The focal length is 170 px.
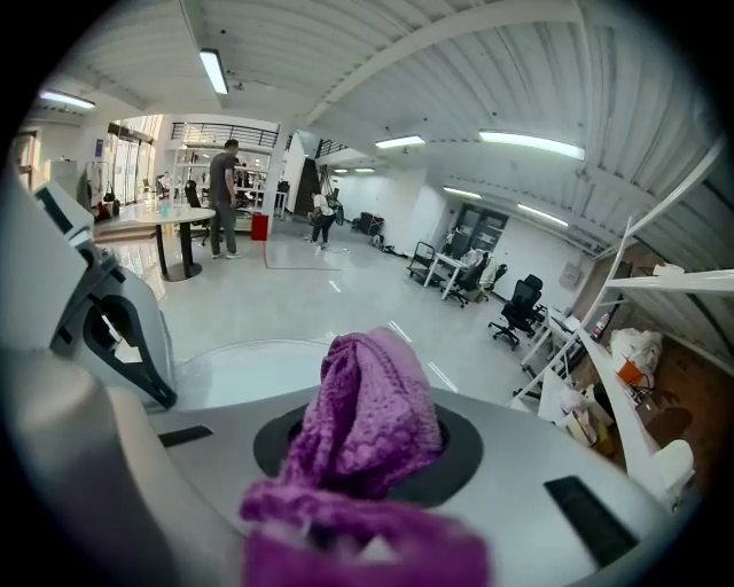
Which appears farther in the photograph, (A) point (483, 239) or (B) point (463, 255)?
(A) point (483, 239)

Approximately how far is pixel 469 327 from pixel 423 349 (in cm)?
129.1

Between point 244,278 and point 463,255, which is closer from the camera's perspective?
point 244,278

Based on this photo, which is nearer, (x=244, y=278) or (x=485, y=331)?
(x=244, y=278)

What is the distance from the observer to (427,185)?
4.414 metres

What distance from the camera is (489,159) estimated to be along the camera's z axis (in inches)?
93.97

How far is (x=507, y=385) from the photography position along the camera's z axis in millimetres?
1596

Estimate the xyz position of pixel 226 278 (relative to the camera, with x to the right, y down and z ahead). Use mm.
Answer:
(-1846, -227, 1817)

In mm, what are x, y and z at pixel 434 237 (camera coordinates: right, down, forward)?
(2147, -2003, 5623)

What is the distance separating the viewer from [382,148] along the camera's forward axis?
362.2 cm

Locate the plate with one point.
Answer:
(247, 368)

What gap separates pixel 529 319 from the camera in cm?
250.9

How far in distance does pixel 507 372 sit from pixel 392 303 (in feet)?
6.138

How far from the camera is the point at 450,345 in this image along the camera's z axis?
2060 millimetres

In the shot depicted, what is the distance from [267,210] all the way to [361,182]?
3890 mm

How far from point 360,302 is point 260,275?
142.7 cm

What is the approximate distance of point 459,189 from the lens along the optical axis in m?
4.084

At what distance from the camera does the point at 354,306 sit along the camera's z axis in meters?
2.213
